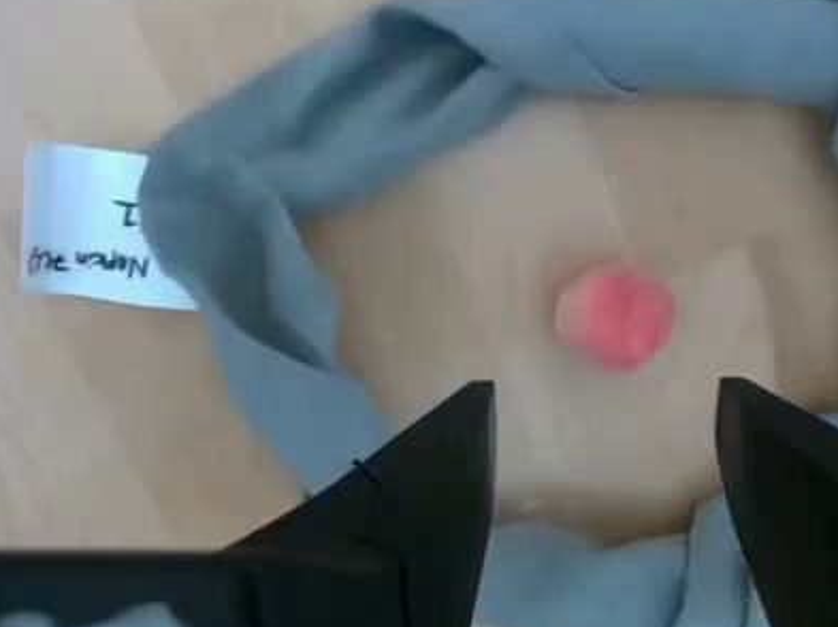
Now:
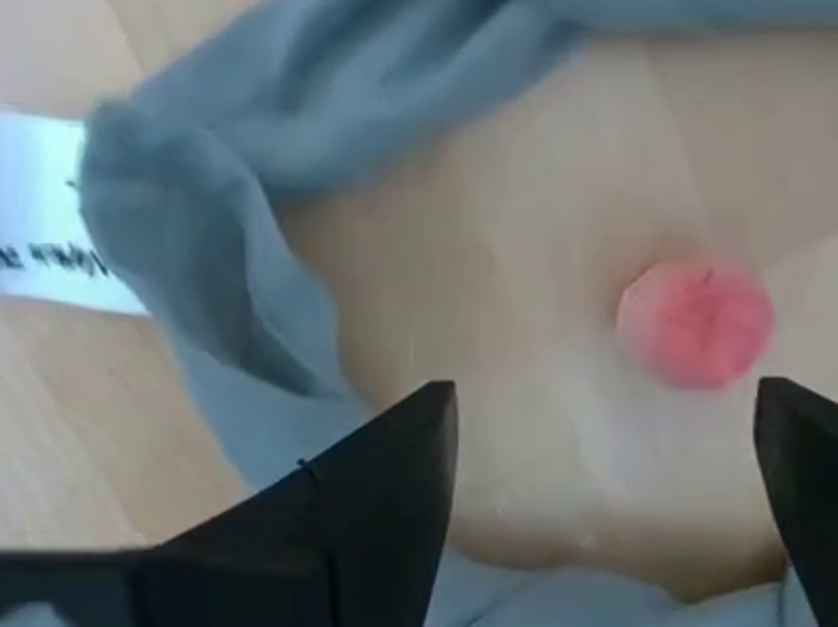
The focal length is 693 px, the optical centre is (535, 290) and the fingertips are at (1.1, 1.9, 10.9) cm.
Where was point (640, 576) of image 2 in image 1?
[576, 528]
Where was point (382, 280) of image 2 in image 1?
[371, 282]
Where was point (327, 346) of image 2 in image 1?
[330, 333]
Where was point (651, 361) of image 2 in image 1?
[583, 349]
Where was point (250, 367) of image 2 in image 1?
[280, 350]
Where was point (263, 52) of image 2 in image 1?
[283, 101]
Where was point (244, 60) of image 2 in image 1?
[267, 107]
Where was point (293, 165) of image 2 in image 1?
[309, 188]
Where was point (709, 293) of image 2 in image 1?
[628, 296]
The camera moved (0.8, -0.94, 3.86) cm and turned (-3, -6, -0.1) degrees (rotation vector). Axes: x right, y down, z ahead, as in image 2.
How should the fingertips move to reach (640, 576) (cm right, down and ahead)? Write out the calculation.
Match in image 1: (576, 528)
Lens distortion: small
Corrected for the turn = (576, 528) rotated by (3, 6, 0.1) degrees = (648, 491)
Shift in y = 491 - 576 = -85 px
Pixels from centre = 491 - 290 = 201 px
Depth = (focal length · move down - pixels from centre · move ahead) / shift = (693 · (-0.94) - 201 · 3.86) / (-85) = (-651.42 - 775.86) / (-85) = -1427.28 / (-85) = 16.8 cm
Right of the camera = (x - centre x) · depth / focal length = (640 - 535) · 16.8 / 693 = 2.5 cm
Down from the camera = (y - centre y) · depth / focal length = (576 - 290) · 16.8 / 693 = 6.9 cm
Offset = (right, down, depth) - fingertips = (2.5, 6.9, 16.8) - (1.1, 1.9, 10.9) = (1.4, 5.0, 5.9) cm
Between the fingers? no
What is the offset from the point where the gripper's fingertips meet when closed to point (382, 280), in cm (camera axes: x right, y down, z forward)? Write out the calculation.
Match in image 1: (371, 282)
Lens distortion: small
Corrected for the turn = (371, 282) rotated by (3, 6, 0.1) degrees = (446, 246)
Shift in x = 446 - 382 = 64 px
Pixels from centre = 446 - 535 = -89 px
Depth = (focal length · move right - pixels from centre · move ahead) / shift = (693 · 0.8 - (-89) · 3.86) / 64 = (554.4 - (-343.54)) / 64 = 897.94 / 64 = 14.0 cm
Right of the camera = (x - centre x) · depth / focal length = (382 - 535) · 14.0 / 693 = -3.1 cm
Down from the camera = (y - centre y) · depth / focal length = (280 - 290) · 14.0 / 693 = -0.2 cm
Offset = (right, down, depth) - fingertips = (-3.1, -0.2, 14.0) - (1.1, 1.9, 10.9) = (-4.2, -2.1, 3.1) cm
Between the fingers? no
